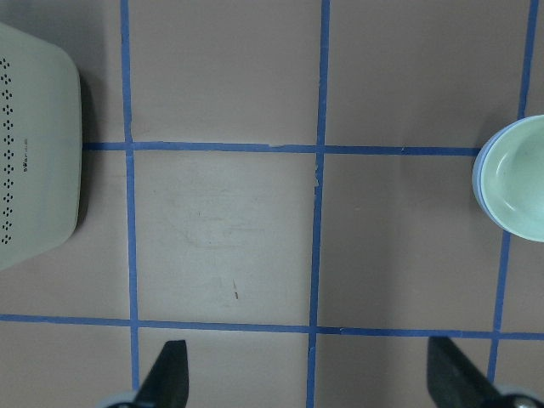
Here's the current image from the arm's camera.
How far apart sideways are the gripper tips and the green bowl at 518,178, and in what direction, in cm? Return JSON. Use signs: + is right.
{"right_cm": 28.6}
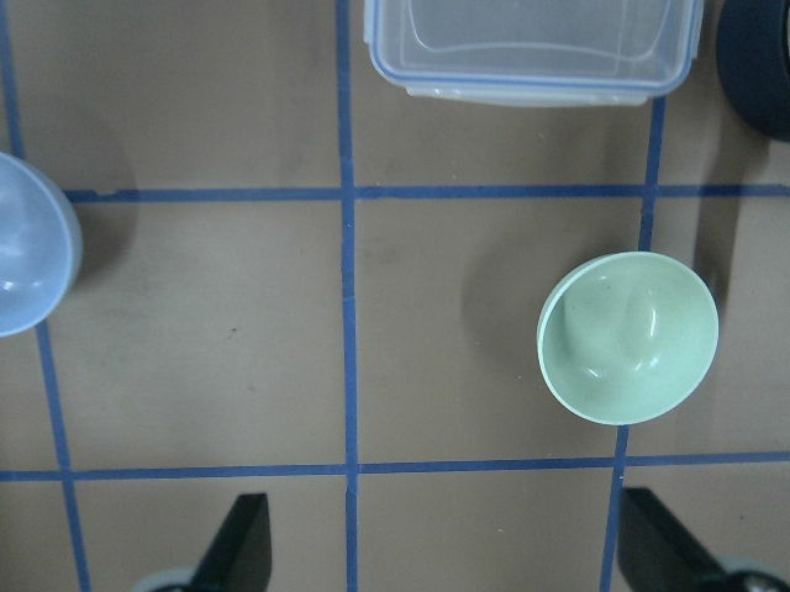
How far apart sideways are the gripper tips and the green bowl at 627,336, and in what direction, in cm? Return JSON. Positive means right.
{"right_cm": 17.8}
